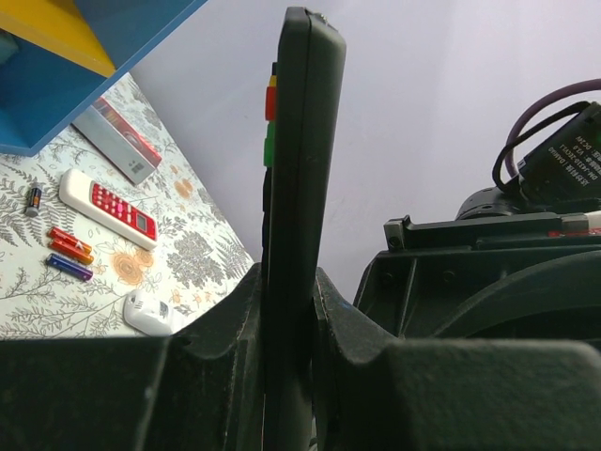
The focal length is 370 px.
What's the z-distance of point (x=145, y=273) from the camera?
Somewhere near 45.3 centimeters.
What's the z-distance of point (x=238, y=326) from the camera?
Somewhere near 8.4 centimeters.
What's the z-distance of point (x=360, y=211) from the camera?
Somewhere near 78.9 centimeters.
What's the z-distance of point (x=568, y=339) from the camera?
Somewhere near 15.7 centimeters.
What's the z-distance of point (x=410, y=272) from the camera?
Somewhere near 17.7 centimeters.
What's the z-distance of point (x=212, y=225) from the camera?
Somewhere near 71.2 centimeters.
